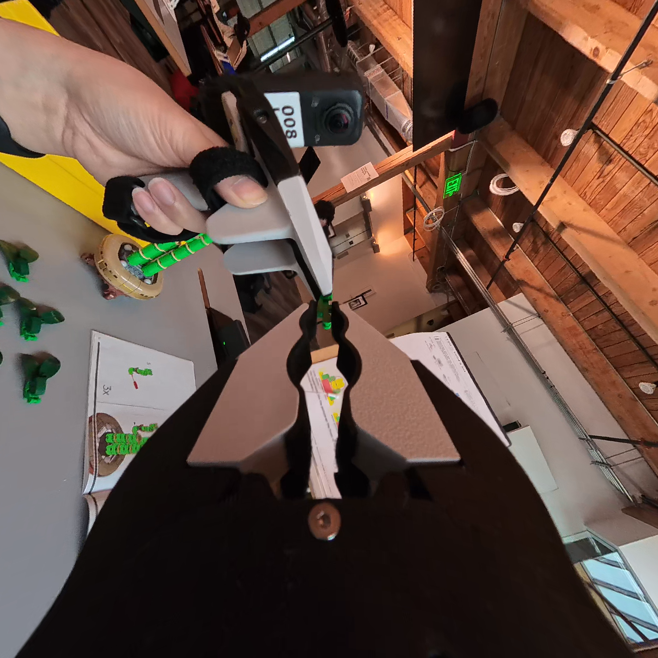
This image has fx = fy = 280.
What distance is the table at (43, 534) from the camera at?
Answer: 0.24m.
Q: distance between the open instruction booklet at (138, 399) and the table at (43, 534)?
Answer: 0.16m.
How far would I have to move to get from the point at (82, 299) to the loose leaf clusters at (35, 320) in a straight line?
Answer: 0.08m.
Please tell me the depth of the point at (336, 4) as seen from the camera.
Answer: 2.31m.
